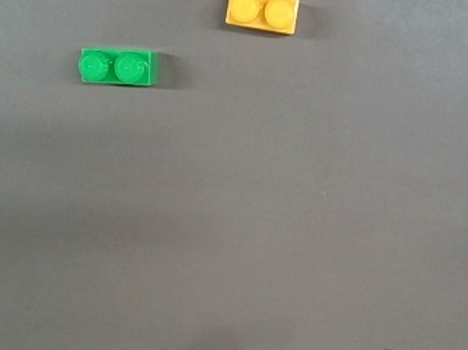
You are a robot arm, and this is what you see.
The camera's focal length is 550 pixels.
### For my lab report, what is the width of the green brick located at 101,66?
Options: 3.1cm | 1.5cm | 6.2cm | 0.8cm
3.1cm

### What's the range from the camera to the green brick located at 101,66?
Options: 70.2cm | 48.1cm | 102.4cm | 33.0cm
48.1cm

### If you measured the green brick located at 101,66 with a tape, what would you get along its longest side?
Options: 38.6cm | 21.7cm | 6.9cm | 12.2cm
6.9cm

